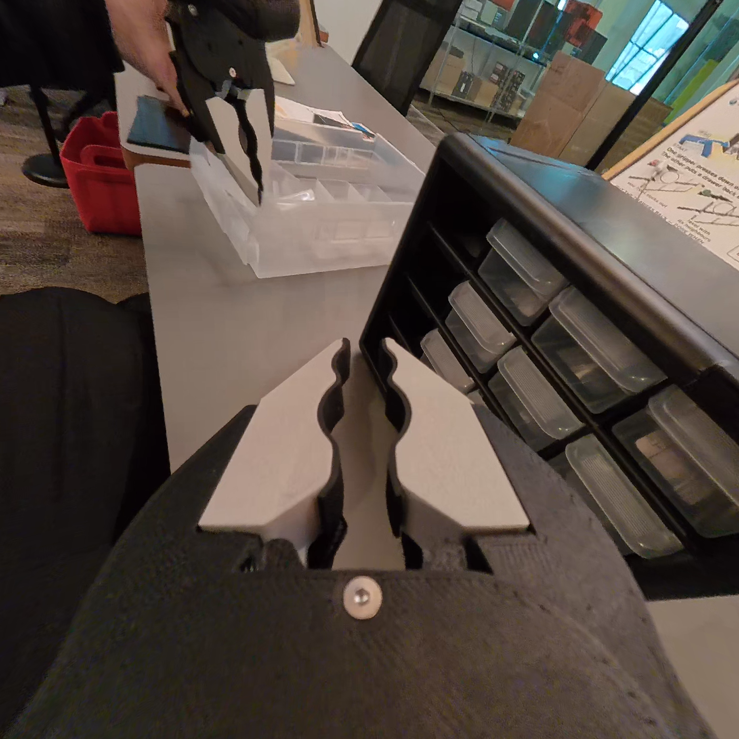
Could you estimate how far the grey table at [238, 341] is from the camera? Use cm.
32.5

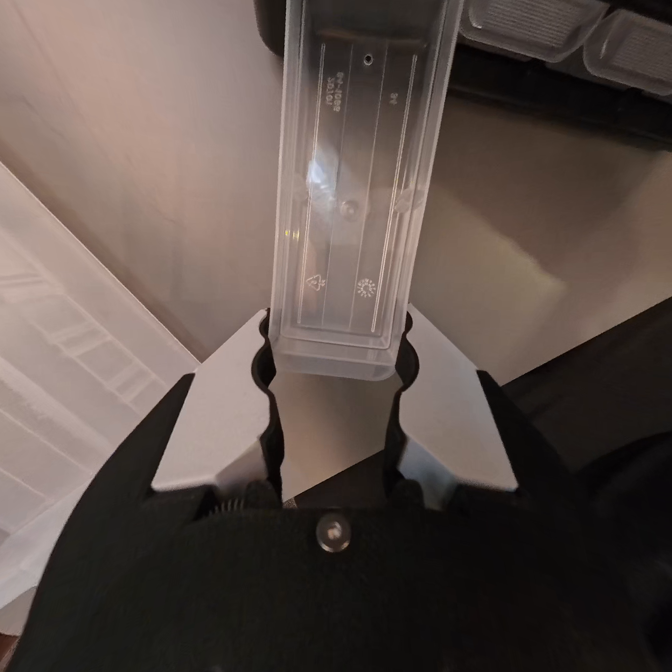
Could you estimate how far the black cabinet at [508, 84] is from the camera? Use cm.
14.6

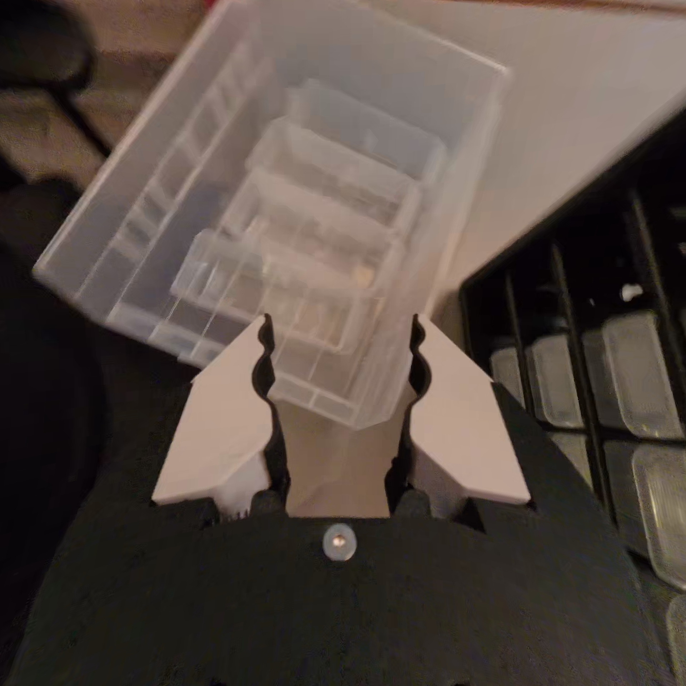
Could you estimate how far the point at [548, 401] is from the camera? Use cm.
18.2

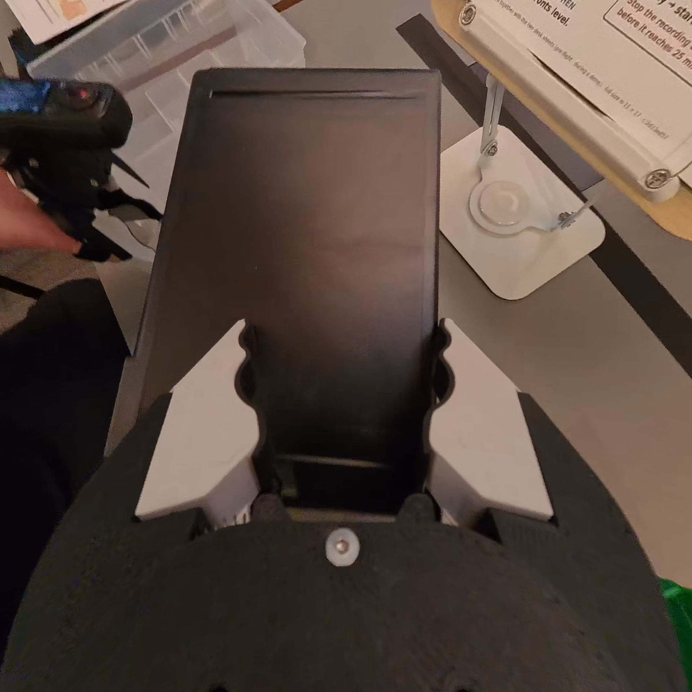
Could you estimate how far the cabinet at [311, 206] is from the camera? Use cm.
16.3

